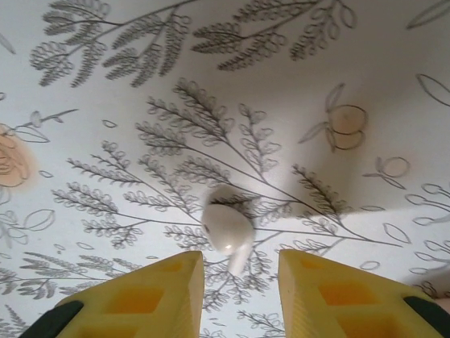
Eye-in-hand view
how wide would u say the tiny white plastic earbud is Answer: 1.5 cm
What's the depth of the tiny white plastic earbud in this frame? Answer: 10.3 cm
